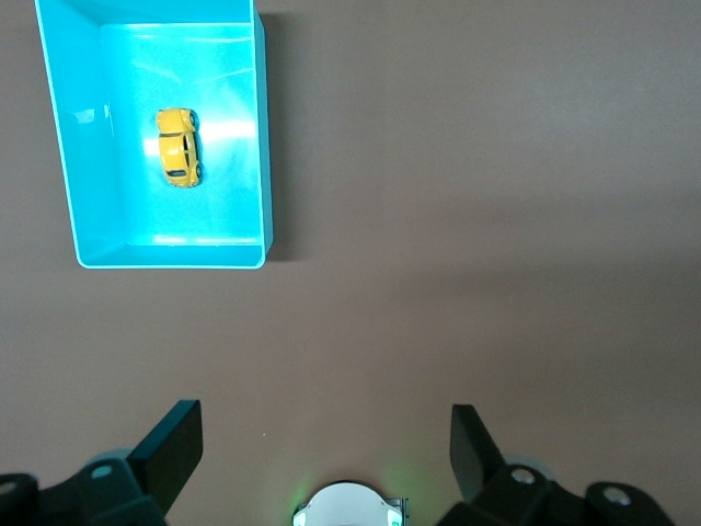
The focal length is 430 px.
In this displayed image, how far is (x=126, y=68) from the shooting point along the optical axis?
57.3 centimetres

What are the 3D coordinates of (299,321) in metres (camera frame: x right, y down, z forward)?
(-0.084, 0.083, 0.655)

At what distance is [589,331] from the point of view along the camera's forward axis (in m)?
0.65

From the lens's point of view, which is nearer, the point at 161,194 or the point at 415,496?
the point at 161,194

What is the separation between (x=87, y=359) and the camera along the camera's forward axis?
0.68 metres

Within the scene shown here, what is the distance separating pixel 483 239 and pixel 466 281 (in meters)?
0.07

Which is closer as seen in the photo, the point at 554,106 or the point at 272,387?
the point at 554,106

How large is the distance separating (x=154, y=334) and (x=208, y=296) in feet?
0.36

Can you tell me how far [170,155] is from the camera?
1.839 ft

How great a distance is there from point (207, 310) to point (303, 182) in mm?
247

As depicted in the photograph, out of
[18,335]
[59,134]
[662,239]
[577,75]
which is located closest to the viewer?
[59,134]

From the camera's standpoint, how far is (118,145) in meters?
0.60

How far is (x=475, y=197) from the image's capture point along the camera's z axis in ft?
1.99

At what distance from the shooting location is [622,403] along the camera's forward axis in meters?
0.68

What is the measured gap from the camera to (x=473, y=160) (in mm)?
594

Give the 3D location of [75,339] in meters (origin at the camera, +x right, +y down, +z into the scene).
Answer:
(-0.442, 0.113, 0.667)

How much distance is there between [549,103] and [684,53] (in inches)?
7.10
